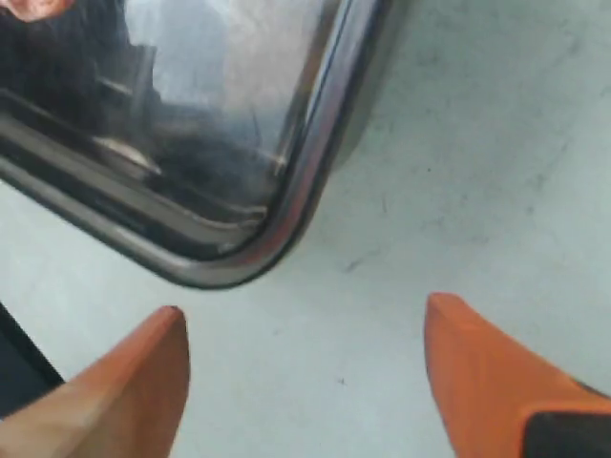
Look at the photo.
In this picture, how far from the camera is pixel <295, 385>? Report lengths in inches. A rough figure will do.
The camera sees pixel <295, 385> at a depth of 9 in.
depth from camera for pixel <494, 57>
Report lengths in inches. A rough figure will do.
The range from the camera to pixel <494, 57> is 7 in.
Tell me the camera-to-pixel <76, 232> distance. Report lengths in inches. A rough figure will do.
Seen from the camera, pixel <76, 232> lies at a depth of 12 in.
